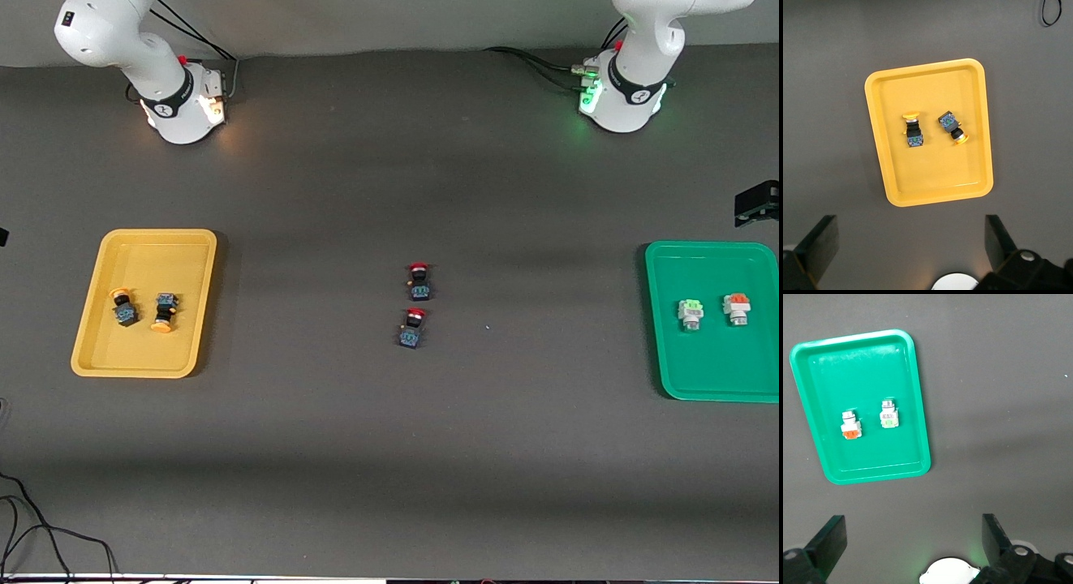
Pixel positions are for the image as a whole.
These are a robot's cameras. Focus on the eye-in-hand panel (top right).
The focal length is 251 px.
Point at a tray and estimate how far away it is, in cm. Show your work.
Position in the image: (934, 170)
Opposite edges: (922, 64), (941, 202)
Apparent size = √((941 - 922)² + (202 - 64)²) = 139 px
Physical size ≈ 33.6 cm
Depth = focal length × physical size / apparent size = 251 × 33.6 / 139 = 60.7 cm
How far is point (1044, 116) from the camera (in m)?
0.596
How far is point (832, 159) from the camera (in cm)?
62.9
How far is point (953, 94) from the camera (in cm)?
58.3
